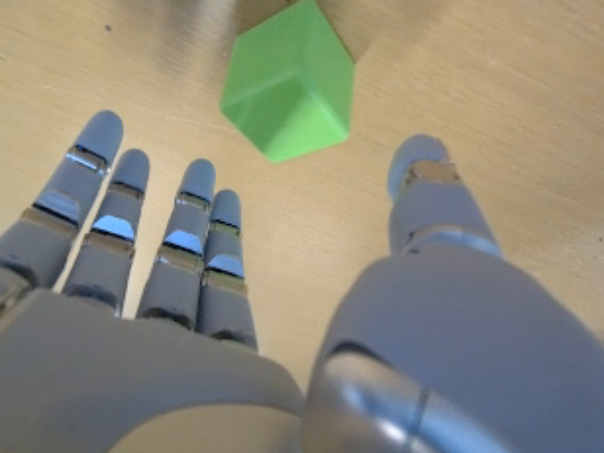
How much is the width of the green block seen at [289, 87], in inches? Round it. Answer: About 2 in.
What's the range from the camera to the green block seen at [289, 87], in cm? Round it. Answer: About 16 cm.
